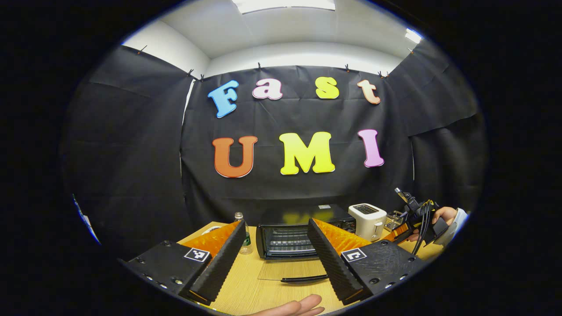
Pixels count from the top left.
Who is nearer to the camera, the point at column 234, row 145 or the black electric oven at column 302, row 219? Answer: the black electric oven at column 302, row 219
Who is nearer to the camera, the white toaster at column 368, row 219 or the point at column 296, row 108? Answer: the white toaster at column 368, row 219
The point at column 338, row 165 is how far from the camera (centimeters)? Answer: 79.0 cm
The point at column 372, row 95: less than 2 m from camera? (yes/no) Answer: yes
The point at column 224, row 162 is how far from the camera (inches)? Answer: 33.0 in
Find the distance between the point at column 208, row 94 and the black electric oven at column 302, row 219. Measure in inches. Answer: 45.0 in
